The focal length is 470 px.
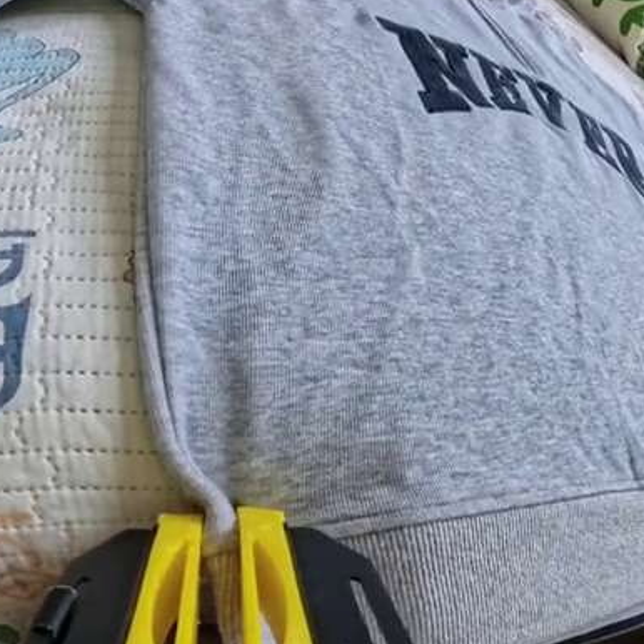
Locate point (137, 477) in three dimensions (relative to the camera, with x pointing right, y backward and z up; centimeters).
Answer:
(-7.6, -17.5, -6.1)

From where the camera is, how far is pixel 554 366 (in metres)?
0.29

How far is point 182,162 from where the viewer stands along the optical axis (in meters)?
0.24

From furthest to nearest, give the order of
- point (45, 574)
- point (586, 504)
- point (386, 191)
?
point (386, 191)
point (586, 504)
point (45, 574)

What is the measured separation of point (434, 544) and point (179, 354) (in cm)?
13.9

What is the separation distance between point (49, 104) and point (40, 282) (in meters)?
0.15

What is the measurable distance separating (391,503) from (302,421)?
2.10 inches

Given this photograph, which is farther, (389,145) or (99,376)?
(389,145)

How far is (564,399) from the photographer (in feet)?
0.92

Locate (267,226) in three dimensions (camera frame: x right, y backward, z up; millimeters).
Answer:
(-26, -245, 50)

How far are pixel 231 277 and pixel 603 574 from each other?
26.4cm

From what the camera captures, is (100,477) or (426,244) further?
(426,244)

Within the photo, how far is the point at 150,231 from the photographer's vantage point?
0.713ft

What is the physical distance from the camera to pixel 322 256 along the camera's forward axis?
24.7 cm

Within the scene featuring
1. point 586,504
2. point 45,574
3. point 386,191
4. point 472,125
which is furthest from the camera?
point 472,125

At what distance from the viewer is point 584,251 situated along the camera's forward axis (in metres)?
0.38

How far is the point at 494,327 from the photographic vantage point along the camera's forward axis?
27.8cm

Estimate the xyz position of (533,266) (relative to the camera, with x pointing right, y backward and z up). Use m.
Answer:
(0.146, -0.327, 0.047)

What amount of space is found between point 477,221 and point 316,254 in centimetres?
13.6

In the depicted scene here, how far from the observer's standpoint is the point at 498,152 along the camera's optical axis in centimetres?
38.4

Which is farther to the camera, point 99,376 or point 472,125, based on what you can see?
point 472,125

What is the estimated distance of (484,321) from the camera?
277 millimetres

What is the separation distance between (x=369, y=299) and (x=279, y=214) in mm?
64
